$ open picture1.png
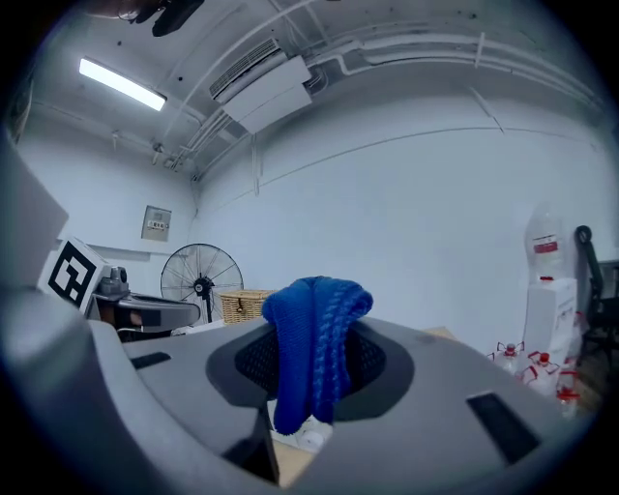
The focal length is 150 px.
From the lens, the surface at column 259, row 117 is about 1.4 m away.
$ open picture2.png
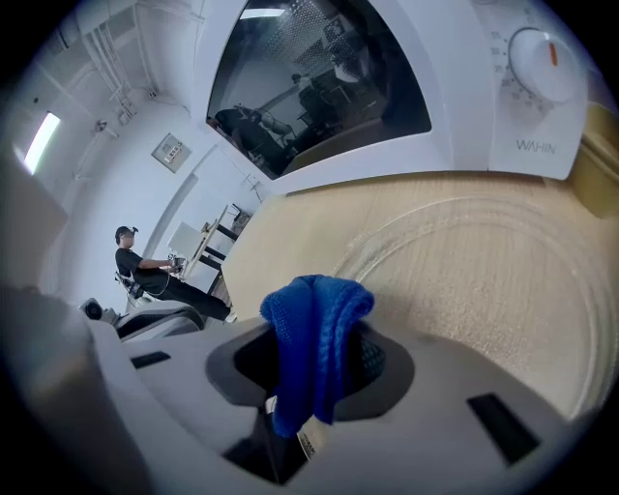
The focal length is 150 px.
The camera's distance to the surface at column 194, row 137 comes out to 1.7 m.
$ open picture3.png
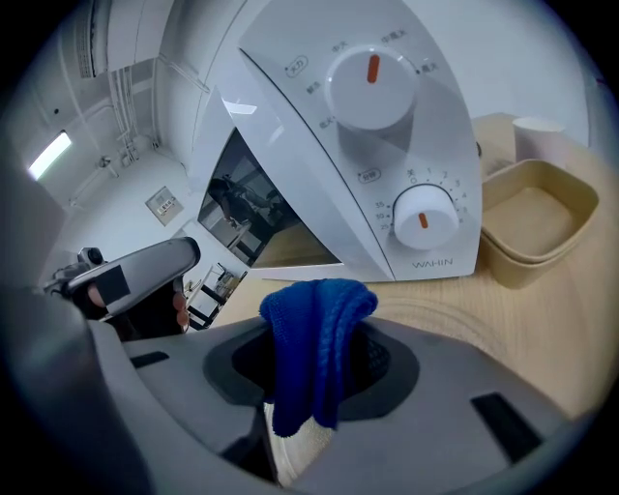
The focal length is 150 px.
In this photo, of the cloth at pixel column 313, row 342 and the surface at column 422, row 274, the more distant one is the surface at column 422, row 274.
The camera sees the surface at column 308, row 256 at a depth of 0.2 m.
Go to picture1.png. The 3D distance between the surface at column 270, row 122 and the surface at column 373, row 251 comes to 1.9 m.
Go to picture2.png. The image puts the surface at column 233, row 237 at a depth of 1.6 m.
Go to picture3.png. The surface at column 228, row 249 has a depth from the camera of 0.3 m.
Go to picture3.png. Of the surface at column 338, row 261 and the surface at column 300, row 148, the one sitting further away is the surface at column 338, row 261.
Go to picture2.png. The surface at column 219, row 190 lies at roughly 2.2 m from the camera.
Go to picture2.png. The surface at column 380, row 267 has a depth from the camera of 0.1 m.
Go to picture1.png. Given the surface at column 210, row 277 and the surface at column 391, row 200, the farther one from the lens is the surface at column 210, row 277.
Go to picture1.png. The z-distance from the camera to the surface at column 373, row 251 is 1.0 m.
